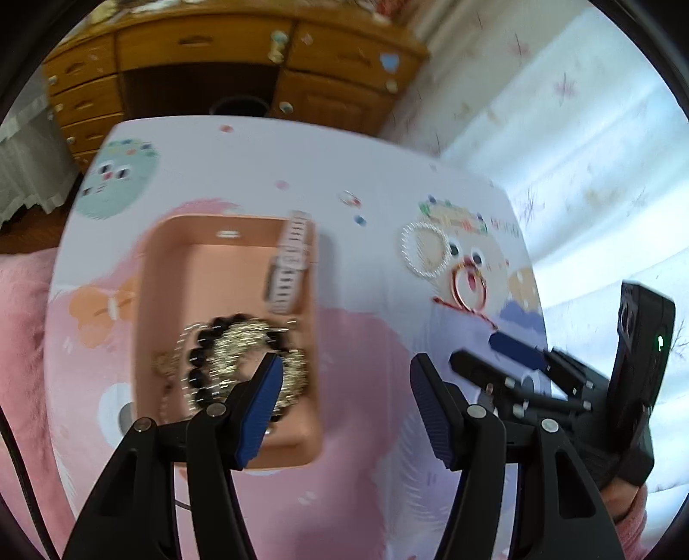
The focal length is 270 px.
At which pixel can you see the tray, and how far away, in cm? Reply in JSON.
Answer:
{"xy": [164, 267], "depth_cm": 17.5}

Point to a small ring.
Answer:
(349, 197)

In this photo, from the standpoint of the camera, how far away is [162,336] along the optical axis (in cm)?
16.5

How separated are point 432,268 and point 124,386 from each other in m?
0.328

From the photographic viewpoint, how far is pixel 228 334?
0.594ft

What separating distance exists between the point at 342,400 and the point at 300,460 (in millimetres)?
70

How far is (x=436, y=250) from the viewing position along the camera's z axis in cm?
30.0

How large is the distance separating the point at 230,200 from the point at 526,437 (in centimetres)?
27.4

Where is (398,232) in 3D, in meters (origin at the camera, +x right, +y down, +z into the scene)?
(0.061, -0.066, 0.286)

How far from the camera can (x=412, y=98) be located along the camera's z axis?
0.575m

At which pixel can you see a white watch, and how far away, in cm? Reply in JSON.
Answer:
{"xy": [291, 262], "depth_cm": 17.2}

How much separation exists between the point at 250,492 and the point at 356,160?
1.203 ft

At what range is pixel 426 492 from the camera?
0.208m

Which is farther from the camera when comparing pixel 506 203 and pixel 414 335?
pixel 506 203

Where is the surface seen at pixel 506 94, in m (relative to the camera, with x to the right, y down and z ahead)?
(0.281, -0.338, 0.293)

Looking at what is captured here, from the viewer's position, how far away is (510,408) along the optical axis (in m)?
0.111

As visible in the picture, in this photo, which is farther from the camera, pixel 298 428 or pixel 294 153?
pixel 294 153

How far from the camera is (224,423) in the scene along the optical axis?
7.0 centimetres

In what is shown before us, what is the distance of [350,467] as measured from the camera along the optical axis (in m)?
0.195

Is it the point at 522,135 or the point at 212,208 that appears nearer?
the point at 212,208
